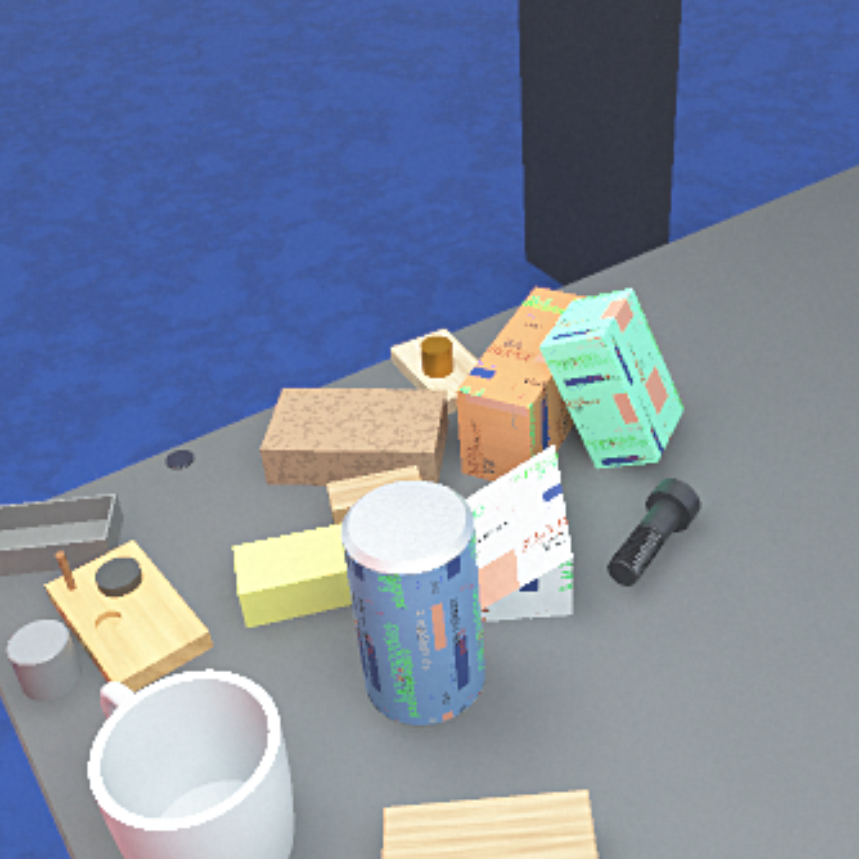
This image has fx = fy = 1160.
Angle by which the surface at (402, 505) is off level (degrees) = 0
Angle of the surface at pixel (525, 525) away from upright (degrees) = 55
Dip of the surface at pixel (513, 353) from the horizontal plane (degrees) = 0
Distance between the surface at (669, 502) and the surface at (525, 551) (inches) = 3.9
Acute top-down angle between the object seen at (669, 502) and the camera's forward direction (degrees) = 39
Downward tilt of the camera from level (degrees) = 39
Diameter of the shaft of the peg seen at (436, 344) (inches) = 0.9
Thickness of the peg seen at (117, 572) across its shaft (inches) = 1.0
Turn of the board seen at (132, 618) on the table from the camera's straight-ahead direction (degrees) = 33
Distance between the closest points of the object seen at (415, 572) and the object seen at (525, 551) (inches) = 0.5
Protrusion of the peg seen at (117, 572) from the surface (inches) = 0.3
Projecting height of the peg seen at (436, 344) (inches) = 0.9
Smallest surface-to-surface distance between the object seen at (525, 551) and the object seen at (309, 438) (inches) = 0.9
